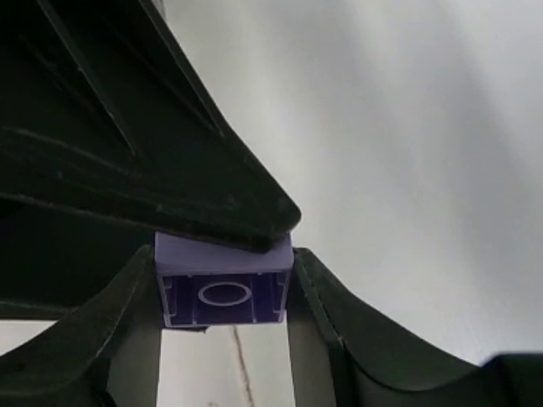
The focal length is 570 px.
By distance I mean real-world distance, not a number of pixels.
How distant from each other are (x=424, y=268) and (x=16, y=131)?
0.312m

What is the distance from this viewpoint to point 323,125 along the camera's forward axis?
0.436 metres

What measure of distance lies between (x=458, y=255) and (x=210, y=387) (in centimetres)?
24.8

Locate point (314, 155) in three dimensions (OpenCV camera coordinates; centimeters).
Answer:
(3.3, -3.7, 44.0)

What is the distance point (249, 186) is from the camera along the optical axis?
0.433ft

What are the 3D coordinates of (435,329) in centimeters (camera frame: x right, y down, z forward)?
(10.4, 8.0, 37.5)

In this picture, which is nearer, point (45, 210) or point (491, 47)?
point (45, 210)

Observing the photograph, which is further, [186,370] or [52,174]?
[186,370]

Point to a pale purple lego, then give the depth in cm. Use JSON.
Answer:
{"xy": [223, 294], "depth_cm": 14.1}

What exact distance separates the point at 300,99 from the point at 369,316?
1.205ft

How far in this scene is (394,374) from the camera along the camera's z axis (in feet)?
0.228

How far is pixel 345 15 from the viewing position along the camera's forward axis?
426mm

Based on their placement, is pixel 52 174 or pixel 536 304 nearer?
pixel 52 174

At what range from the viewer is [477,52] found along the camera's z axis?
1.187 feet

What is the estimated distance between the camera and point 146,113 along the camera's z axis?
131mm

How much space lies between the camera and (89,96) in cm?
12.3

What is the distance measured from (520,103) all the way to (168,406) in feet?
1.284

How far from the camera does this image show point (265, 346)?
0.464 meters
